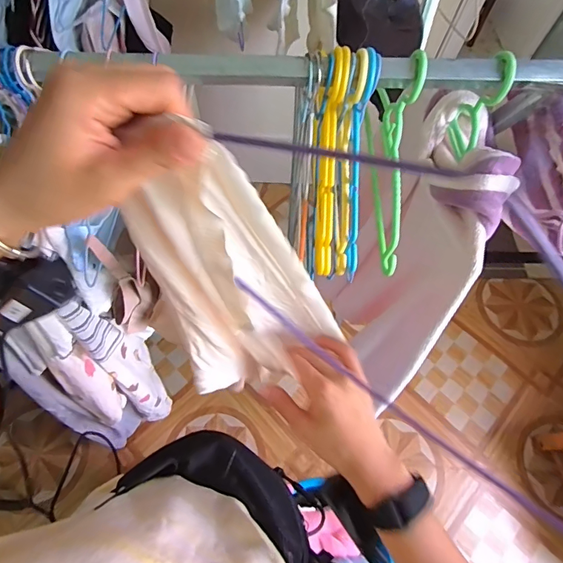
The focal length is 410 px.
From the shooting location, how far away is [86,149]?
0.18 m

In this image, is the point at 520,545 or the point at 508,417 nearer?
the point at 520,545

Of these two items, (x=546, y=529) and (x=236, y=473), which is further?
(x=546, y=529)

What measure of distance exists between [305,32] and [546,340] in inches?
54.98

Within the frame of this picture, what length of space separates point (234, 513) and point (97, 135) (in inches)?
16.82

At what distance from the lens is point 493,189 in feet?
1.73

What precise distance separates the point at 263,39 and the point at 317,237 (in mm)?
678

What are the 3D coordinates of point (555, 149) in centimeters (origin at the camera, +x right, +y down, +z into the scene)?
(38.7, -18.9, 61.4)

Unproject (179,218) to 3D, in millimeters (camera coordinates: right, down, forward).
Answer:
(-63, -39, 247)

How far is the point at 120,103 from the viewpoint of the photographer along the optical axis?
18.4cm

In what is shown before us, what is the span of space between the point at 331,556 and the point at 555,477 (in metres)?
0.83

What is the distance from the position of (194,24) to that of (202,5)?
0.06 m

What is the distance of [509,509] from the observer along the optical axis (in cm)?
137.0

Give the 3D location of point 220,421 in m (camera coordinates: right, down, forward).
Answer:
(-0.221, 0.489, 1.465)

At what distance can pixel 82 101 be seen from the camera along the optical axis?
174mm

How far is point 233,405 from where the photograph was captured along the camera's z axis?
1463 mm

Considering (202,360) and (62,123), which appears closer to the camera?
(62,123)

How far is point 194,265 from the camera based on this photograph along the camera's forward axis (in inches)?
11.04

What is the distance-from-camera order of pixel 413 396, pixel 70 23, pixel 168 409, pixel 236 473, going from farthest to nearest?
pixel 413 396 → pixel 168 409 → pixel 70 23 → pixel 236 473

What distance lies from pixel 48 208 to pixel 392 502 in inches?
13.81

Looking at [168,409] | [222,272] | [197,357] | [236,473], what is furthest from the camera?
[168,409]

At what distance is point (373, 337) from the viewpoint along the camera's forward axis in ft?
2.71

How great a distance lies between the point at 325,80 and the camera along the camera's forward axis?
477mm
